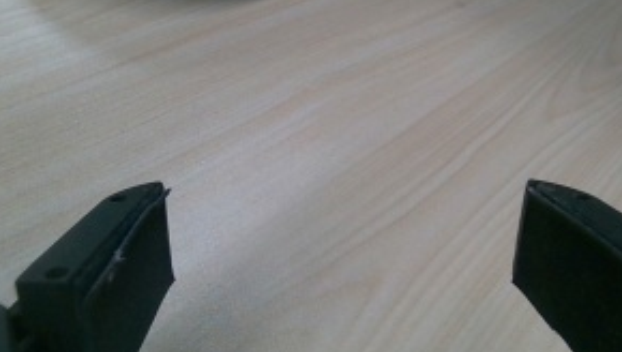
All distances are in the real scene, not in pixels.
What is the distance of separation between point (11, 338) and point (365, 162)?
143mm

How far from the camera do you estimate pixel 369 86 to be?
0.210 metres

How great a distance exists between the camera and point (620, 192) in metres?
0.223

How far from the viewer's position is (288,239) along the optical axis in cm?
15.9

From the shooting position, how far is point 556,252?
3.29 inches

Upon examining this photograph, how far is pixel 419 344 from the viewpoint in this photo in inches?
6.03

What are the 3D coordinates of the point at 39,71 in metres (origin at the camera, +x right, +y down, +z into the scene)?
(-0.097, -0.037, 0.163)

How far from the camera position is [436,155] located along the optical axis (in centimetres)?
20.0

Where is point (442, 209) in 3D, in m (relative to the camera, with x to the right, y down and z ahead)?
(0.052, 0.013, 0.186)

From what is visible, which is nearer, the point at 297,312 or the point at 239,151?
the point at 297,312

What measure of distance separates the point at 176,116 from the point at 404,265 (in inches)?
3.88

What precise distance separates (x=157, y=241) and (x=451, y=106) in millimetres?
166

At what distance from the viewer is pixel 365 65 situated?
21.7 centimetres

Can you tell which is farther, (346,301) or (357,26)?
(357,26)

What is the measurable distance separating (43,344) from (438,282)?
0.436 feet

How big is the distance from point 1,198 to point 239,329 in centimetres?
8.2

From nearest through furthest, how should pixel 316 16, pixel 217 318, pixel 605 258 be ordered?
pixel 605 258 → pixel 217 318 → pixel 316 16

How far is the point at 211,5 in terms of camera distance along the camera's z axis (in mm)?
207

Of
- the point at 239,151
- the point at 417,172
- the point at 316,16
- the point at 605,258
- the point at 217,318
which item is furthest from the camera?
the point at 316,16

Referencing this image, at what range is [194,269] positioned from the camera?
0.144 meters

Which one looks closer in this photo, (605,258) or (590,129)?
(605,258)

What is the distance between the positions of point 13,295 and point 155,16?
122mm

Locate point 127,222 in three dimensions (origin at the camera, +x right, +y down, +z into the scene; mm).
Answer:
(-33, 8, 82)
